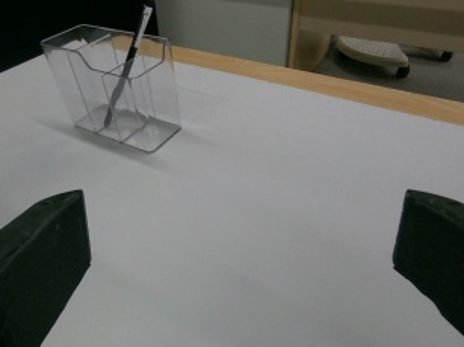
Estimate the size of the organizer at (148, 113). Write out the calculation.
True span ≈ 15.2 cm
Edge pixels: (97, 26), (150, 153)
Apparent span = √((150 − 97)² + (153 − 26)²) = 138 px
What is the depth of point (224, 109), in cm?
40.7
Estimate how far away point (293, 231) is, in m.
0.26
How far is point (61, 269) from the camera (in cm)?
7.6
